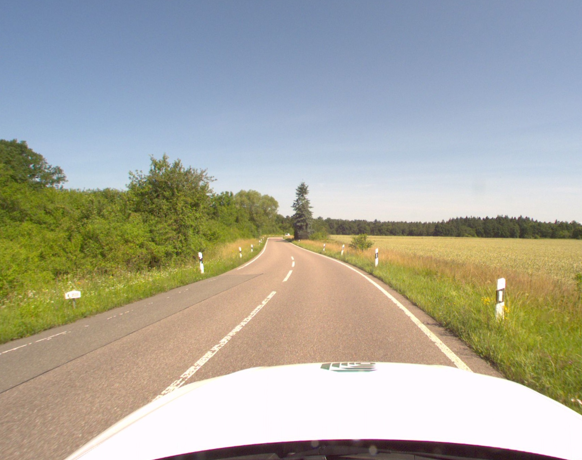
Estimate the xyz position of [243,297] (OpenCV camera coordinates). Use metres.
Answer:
(-1.17, 1.76, 9.20)

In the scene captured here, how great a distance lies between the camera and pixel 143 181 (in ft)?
74.2

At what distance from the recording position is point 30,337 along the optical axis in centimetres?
675

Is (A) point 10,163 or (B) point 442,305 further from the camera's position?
(A) point 10,163

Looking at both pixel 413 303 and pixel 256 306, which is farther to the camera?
pixel 256 306

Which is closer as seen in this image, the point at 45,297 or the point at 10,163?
the point at 45,297

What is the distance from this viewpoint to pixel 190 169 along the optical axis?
20185 millimetres

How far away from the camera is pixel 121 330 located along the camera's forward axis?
6.61m

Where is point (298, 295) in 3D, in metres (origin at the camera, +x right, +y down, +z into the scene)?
(0.25, 1.72, 9.03)

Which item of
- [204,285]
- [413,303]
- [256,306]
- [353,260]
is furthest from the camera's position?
[353,260]

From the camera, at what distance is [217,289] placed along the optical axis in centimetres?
1100

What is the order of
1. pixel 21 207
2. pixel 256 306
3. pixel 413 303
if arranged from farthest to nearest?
1. pixel 21 207
2. pixel 256 306
3. pixel 413 303

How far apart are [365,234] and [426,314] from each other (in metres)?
23.0

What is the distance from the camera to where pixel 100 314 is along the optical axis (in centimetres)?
849

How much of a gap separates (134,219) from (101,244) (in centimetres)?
482

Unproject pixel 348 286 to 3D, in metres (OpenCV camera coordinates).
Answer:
(1.80, 1.71, 10.09)

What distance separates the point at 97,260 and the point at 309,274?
27.7ft

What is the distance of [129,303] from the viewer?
944 cm

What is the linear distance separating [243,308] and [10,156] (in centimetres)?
7824

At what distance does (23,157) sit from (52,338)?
83.6 metres

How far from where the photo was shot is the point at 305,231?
257 ft

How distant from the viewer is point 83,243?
16.0 metres

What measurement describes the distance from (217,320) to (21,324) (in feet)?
11.4
